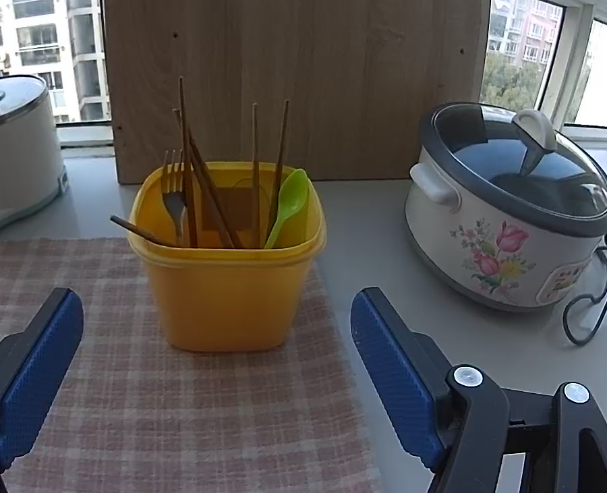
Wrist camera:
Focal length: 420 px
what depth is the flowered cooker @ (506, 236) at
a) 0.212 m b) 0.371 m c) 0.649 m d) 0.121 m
b
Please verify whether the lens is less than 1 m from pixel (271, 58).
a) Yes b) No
a
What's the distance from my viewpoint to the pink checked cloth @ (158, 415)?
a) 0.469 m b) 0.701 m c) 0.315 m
c
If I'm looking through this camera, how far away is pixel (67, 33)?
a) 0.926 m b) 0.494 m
b
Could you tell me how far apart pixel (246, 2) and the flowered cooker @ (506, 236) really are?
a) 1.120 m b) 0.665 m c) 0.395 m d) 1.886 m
c
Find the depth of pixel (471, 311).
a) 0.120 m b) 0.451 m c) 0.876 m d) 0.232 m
b
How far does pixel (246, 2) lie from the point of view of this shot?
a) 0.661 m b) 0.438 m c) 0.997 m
b
